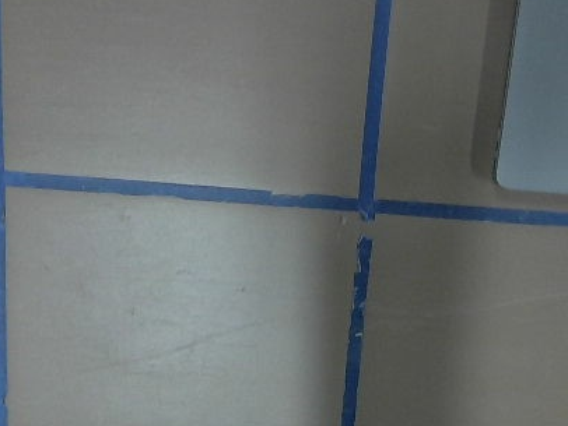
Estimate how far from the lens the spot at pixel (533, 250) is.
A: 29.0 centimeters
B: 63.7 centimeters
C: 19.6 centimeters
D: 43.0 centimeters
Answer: D: 43.0 centimeters
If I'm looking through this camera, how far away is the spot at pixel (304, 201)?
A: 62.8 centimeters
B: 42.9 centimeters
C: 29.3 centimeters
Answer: B: 42.9 centimeters
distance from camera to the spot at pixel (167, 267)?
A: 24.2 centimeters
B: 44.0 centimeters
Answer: B: 44.0 centimeters
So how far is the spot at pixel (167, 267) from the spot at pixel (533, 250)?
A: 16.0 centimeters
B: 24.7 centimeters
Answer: B: 24.7 centimeters
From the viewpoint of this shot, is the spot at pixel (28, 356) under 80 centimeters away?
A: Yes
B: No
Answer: A: Yes
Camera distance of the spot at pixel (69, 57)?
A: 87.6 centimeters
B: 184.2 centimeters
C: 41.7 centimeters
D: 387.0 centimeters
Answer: C: 41.7 centimeters
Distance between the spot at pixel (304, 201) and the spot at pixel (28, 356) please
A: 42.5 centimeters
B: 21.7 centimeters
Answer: B: 21.7 centimeters
